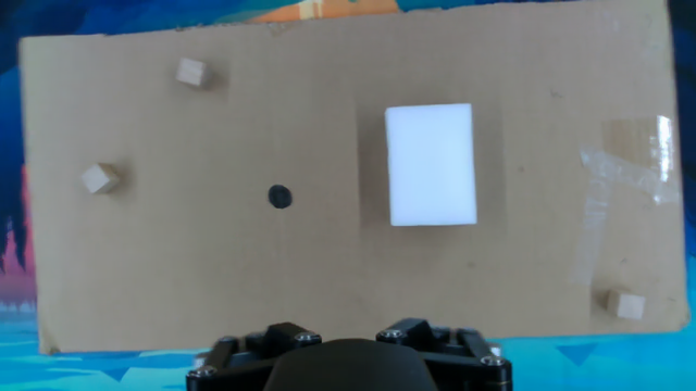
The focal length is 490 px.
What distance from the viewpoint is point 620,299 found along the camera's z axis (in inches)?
16.42

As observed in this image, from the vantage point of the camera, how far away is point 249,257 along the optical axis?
0.448 m

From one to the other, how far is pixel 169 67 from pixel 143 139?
0.228 ft

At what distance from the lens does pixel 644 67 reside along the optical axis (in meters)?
0.433

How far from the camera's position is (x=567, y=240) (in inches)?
17.16

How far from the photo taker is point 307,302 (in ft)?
1.464

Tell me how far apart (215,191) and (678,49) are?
432 mm

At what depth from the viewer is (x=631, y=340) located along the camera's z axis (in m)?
0.438

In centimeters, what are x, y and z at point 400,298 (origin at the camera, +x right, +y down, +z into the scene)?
(4.4, 8.6, 44.3)

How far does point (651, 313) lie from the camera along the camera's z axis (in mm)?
434

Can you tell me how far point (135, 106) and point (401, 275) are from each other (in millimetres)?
287

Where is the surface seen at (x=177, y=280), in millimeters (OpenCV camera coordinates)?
(-160, 72, 451)

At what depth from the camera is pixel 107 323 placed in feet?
1.493

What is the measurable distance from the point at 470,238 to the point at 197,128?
26.6 centimetres

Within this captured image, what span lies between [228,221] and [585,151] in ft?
1.064

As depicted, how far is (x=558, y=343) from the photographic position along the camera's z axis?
440mm

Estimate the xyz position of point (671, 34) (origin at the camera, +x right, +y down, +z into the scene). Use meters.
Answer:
(0.283, -0.149, 0.435)

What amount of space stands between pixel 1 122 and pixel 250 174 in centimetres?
24.0
